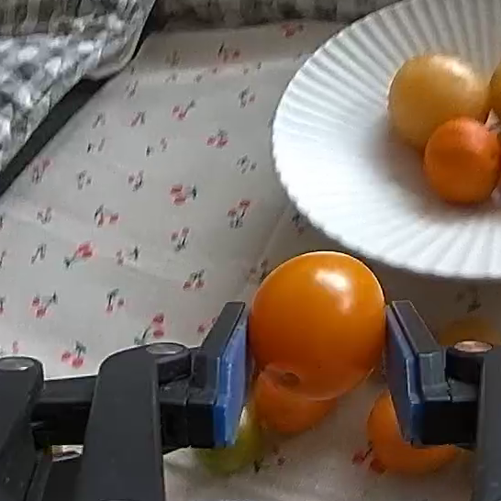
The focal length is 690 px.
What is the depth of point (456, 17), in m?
0.385
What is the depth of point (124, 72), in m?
0.486
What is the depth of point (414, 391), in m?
0.101
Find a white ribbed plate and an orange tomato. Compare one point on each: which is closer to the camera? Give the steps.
White ribbed plate: pixel (355, 181), depth ≈ 31.7 cm
Orange tomato: pixel (314, 330), depth ≈ 12.7 cm
Comparison: 12.7 < 31.7
Closer: orange tomato
